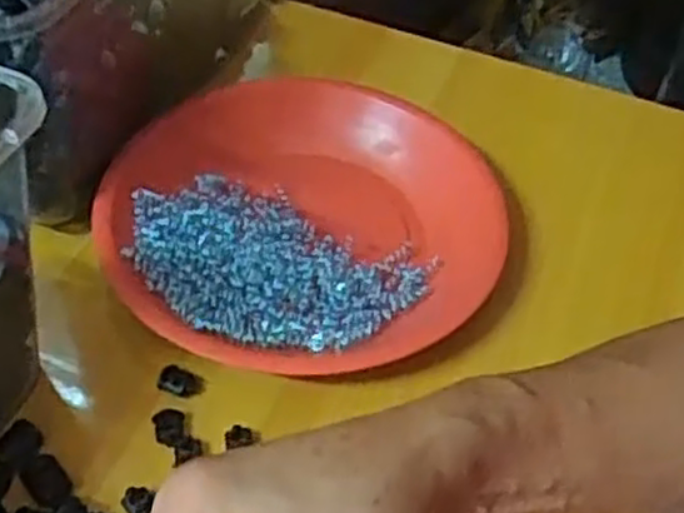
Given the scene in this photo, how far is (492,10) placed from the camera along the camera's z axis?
1361 millimetres

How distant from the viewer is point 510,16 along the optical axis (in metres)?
1.378

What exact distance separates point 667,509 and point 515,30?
1.151m

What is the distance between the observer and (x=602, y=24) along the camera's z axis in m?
1.370

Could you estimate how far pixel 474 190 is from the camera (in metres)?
0.470

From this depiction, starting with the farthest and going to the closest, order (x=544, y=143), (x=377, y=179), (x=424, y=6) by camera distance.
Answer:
(x=424, y=6) → (x=544, y=143) → (x=377, y=179)

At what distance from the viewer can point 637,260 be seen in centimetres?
58.2

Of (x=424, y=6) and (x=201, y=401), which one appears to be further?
(x=424, y=6)

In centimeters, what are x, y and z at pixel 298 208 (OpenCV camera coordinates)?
(-2.3, -2.5, 48.6)

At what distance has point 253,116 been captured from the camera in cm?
51.3

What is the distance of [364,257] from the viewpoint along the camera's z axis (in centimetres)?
46.8

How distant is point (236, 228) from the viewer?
17.88 inches

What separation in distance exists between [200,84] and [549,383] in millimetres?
313

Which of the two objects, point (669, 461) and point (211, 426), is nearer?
point (669, 461)

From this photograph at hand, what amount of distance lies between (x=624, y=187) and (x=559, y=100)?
68 mm

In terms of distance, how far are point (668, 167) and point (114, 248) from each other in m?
0.343

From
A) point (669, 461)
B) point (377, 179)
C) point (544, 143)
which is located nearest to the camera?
point (669, 461)

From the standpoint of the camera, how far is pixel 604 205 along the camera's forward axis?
0.580 meters

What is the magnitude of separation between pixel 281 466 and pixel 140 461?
138mm

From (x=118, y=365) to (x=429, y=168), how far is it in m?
0.191

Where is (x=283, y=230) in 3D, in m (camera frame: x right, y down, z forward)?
(-0.029, -0.013, 0.455)

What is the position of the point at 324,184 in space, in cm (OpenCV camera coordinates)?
(-1.0, -3.9, 50.3)
